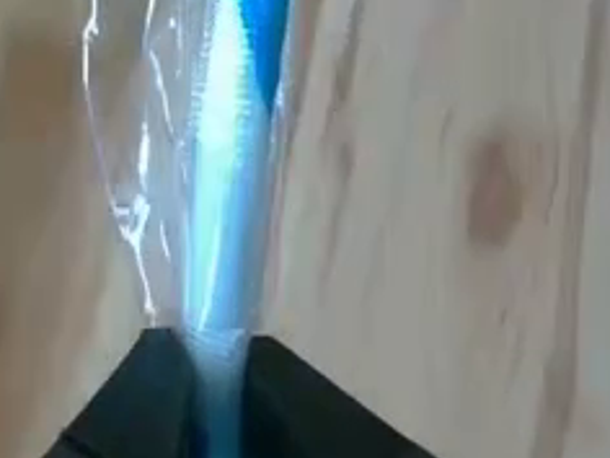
Report the depth value at the spot at pixel (422,425).
Answer:
24.9 cm
In this picture, how far from the camera is the spot at pixel (42,410)?
Answer:
21.1 cm
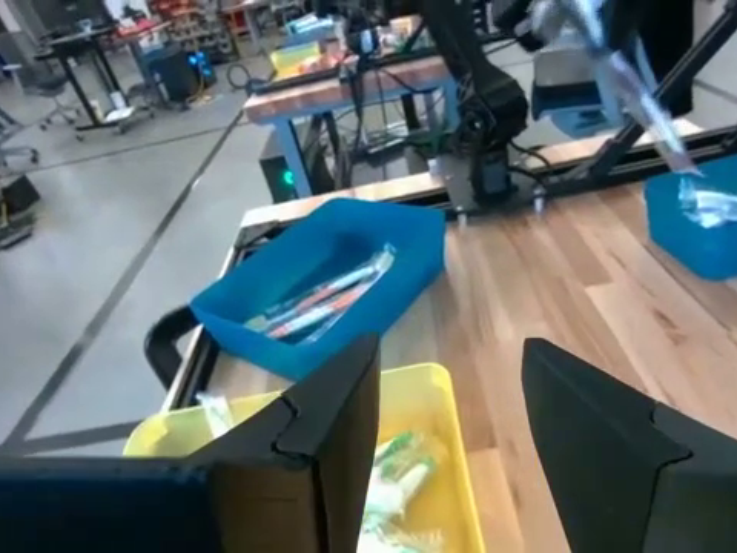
Report the depth value at the spot at pixel (601,248).
Answer:
57.0 cm
In this picture, how far from the camera is the spot at pixel (28,120)?
Answer:
552.4 cm
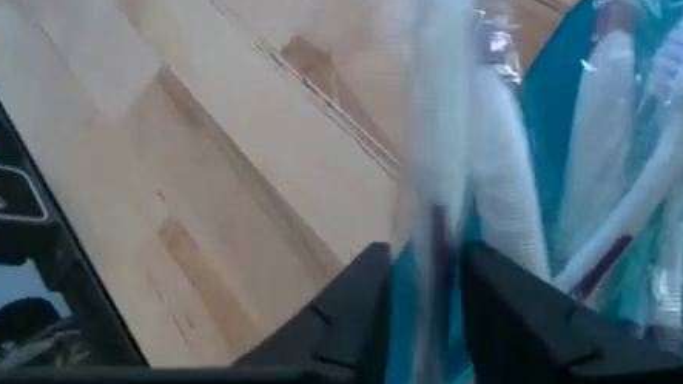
Report the depth value at the spot at pixel (122,256).
Answer:
24.8 cm
In this picture, how far from the camera is the spot at pixel (409,201)?
Answer:
18.6 cm
